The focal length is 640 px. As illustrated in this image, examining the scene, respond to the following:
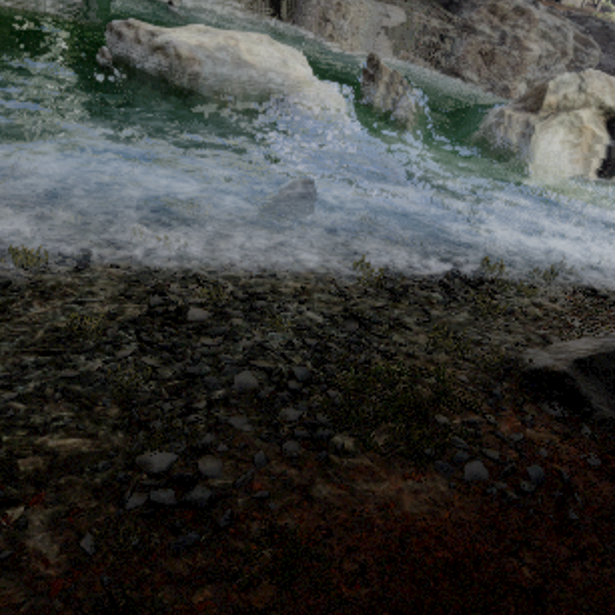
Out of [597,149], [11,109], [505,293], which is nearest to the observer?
[505,293]

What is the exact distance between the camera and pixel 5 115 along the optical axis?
12998mm

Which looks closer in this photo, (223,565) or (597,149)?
(223,565)

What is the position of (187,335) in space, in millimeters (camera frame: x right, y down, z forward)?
(-1117, 220, 6351)

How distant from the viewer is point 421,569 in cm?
388

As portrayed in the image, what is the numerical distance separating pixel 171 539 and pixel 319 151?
44.1 feet

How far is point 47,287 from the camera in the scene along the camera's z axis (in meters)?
6.99

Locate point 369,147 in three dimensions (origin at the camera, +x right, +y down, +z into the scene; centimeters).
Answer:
(179, -462, 1774)

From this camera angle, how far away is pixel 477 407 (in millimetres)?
5637

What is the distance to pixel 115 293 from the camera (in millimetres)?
7085

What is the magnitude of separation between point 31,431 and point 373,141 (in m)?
15.3

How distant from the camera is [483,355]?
257 inches

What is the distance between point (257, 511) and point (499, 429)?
7.58 feet

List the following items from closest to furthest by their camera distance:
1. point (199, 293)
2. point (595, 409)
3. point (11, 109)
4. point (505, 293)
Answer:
1. point (595, 409)
2. point (199, 293)
3. point (505, 293)
4. point (11, 109)

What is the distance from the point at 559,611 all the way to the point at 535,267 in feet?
25.6

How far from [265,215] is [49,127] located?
5376mm

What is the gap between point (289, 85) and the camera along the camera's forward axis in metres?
17.0

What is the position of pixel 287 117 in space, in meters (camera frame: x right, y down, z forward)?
(-0.51, -5.14, 16.70)

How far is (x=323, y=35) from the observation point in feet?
91.1

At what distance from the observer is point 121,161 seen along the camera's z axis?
12290mm

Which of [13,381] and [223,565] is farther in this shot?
[13,381]

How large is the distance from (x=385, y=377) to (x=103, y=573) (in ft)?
9.36

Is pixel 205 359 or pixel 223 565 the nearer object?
pixel 223 565
